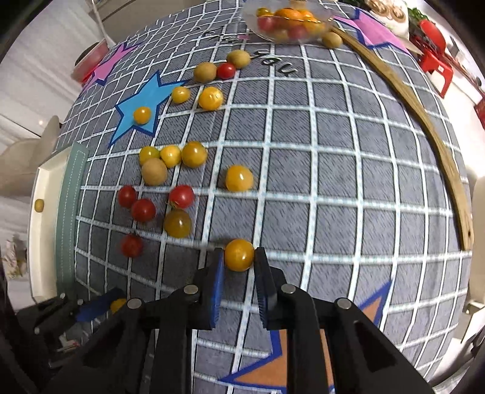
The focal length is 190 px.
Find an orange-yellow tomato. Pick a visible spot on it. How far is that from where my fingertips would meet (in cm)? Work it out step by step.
Where the fingertips would meet: pixel (239, 258), depth ~ 12.9 cm
Orange-yellow tomato: pixel (239, 254), depth ~ 11.5 cm
Ahead = object depth - fingertip depth = 11.5 - 12.9 = -1.4 cm
Right of the fingertips ~ 0.0 cm
Down from the fingertips ~ -0.6 cm
Distance = sqrt(ahead**2 + right**2 + down**2) = sqrt((-1.4)**2 + 0.0**2 + (-0.6)**2) = 1.5 cm
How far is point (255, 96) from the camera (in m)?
0.160
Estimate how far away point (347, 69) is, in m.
0.145
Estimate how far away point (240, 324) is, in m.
0.124
